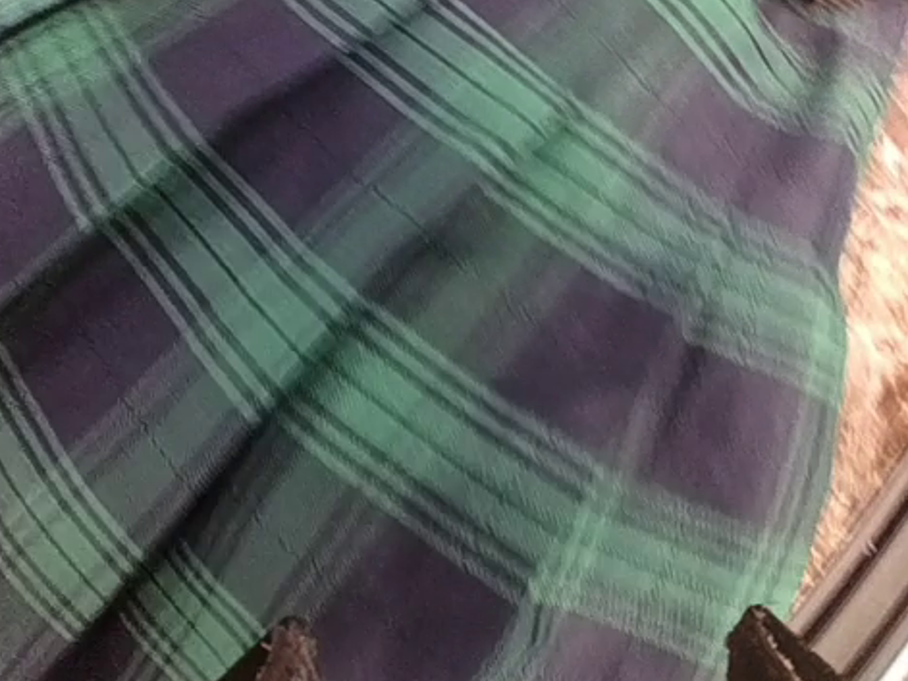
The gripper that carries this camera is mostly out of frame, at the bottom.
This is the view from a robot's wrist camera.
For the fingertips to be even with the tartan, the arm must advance 4.0 inches.
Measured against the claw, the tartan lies left.
